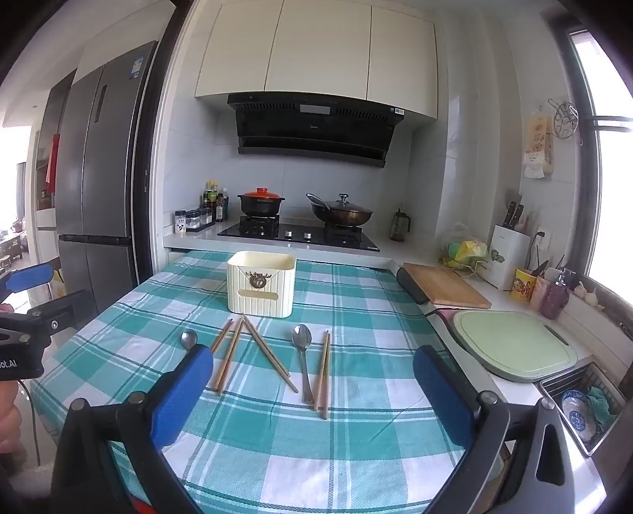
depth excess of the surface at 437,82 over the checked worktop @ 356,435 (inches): 22.4
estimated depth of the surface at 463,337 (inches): 16.5
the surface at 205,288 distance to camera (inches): 26.9
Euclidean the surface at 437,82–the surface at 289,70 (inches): 30.8
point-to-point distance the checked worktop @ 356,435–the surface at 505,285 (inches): 34.7
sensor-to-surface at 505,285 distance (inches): 29.9
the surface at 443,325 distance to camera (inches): 20.0
